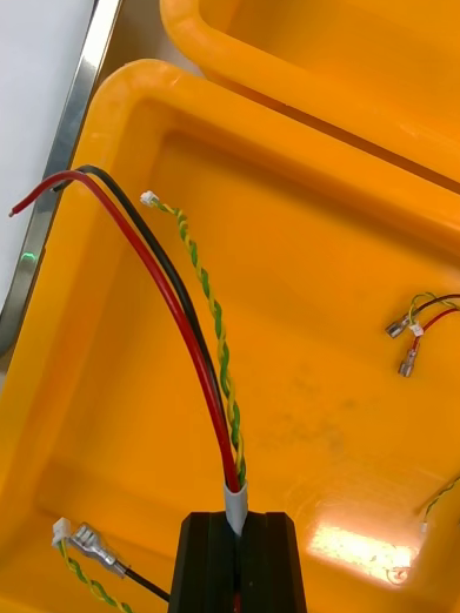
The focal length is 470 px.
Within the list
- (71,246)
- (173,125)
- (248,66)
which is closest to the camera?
(248,66)

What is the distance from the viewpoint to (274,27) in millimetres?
240

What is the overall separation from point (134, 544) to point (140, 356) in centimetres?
13.9

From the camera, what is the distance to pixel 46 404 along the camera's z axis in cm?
25.7

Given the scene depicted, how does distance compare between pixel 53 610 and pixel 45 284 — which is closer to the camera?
pixel 45 284

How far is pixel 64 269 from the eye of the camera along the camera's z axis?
8.21 inches

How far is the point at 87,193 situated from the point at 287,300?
129 mm

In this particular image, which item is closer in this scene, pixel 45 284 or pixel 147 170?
pixel 45 284

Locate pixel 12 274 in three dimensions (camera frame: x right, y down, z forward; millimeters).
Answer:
(-128, -19, 274)

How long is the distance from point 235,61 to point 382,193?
3.21 inches

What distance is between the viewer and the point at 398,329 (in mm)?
270

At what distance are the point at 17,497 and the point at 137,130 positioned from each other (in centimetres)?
21.8

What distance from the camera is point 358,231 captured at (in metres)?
0.263

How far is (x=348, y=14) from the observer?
23.7cm

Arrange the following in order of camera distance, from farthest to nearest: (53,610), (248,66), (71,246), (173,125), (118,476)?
(118,476), (53,610), (173,125), (71,246), (248,66)

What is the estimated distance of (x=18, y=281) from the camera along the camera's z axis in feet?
0.856

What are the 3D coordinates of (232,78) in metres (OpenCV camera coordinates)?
(0.001, -0.093, 0.187)

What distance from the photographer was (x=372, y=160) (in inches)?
7.61

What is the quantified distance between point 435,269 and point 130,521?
25.8cm

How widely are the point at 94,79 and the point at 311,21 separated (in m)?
0.116

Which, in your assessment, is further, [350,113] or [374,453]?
[374,453]

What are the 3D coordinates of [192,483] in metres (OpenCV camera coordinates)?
(-0.025, 0.117, 0.308)

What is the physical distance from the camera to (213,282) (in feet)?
0.899
